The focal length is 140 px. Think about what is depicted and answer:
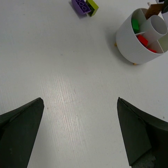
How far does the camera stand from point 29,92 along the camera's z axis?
1.025ft

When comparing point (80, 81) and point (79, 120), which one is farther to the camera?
point (80, 81)

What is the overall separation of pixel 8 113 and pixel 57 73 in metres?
0.255

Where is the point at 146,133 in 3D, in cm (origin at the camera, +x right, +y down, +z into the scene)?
(3.6, 2.9, 7.7)

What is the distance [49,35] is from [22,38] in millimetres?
69

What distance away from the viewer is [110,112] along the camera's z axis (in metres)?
0.372

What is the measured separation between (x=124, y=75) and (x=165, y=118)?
200 mm

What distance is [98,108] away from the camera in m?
0.363

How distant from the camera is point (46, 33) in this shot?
368 millimetres

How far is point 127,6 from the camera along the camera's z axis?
1.721 feet

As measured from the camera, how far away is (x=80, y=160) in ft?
1.020

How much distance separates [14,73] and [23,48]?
7.0cm

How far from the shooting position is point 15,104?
0.967 ft

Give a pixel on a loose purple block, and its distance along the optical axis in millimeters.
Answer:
[81, 6], 409 millimeters

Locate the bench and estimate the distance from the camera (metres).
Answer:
(61, 70), 0.355 metres

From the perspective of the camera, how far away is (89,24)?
431 mm

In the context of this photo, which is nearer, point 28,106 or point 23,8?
point 28,106

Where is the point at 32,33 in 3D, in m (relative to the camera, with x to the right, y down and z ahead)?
(-0.132, -0.130, 0.354)

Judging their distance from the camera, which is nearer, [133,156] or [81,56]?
[133,156]
